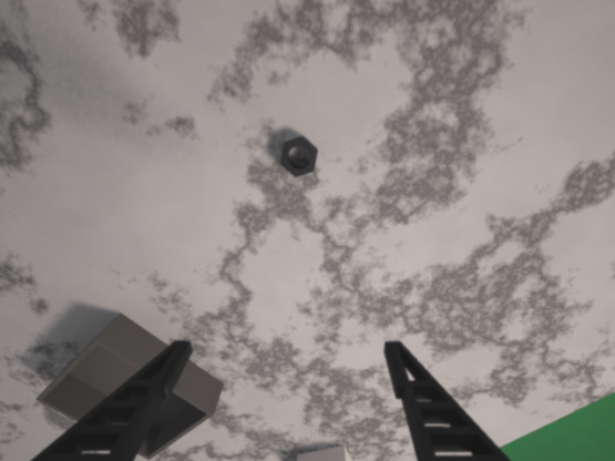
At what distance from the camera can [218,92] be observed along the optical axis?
18.0cm

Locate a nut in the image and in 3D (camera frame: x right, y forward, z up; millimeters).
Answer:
[296,167], at (-5, 186, 35)

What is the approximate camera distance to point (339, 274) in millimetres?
219

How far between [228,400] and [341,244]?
0.178 metres

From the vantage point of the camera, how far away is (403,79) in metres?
0.174

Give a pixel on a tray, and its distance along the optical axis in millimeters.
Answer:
(113, 372), 258 millimeters

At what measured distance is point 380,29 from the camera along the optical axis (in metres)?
0.166

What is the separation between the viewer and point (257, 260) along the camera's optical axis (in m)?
0.218

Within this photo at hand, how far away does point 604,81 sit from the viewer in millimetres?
170

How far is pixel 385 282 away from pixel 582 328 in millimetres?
158

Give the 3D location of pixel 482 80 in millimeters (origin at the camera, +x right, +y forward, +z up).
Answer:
(93, 172, 78)

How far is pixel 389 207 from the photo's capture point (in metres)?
0.200

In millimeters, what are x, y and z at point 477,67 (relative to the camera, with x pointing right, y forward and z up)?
(89, 170, 84)

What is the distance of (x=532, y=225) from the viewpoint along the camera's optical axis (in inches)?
7.88
